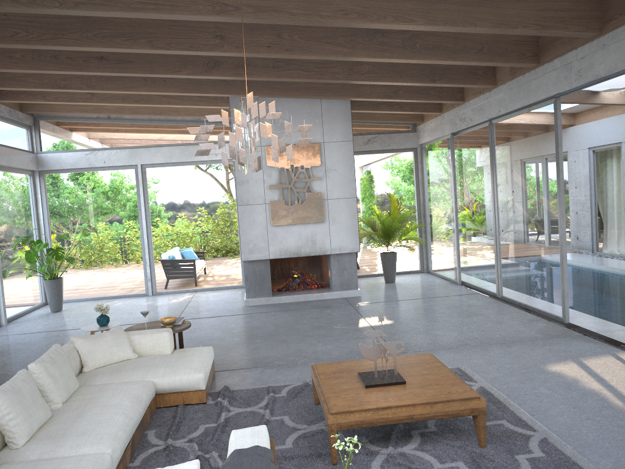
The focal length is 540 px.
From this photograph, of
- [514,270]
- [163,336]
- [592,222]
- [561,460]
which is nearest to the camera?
[561,460]

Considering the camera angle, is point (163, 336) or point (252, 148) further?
point (163, 336)

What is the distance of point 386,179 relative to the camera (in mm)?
11531

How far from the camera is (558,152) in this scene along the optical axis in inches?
255

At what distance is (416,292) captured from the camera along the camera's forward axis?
30.7ft

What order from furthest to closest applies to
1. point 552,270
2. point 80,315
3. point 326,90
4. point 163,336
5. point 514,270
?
1. point 80,315
2. point 326,90
3. point 514,270
4. point 552,270
5. point 163,336

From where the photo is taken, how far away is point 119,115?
10.4 meters

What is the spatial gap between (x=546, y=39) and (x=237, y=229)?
6.92 m

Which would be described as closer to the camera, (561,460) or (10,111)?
(561,460)

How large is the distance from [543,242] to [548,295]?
68 centimetres

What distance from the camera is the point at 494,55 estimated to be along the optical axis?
6.39 meters

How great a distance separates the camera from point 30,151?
34.7ft

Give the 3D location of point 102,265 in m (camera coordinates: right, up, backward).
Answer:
(-4.27, -0.63, -11.03)

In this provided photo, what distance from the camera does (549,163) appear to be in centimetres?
670

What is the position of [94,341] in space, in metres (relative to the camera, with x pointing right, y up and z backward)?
(-2.03, -0.99, -5.04)

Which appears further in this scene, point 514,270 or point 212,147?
point 514,270

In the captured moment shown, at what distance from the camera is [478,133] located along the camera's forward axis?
345 inches

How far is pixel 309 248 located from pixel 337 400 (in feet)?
18.7

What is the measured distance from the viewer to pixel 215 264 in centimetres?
1126

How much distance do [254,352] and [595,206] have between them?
9865 millimetres

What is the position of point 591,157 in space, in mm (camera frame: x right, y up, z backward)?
(6486, 1779, -12572)

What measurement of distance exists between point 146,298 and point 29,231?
100 inches

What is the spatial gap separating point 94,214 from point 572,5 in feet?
30.1
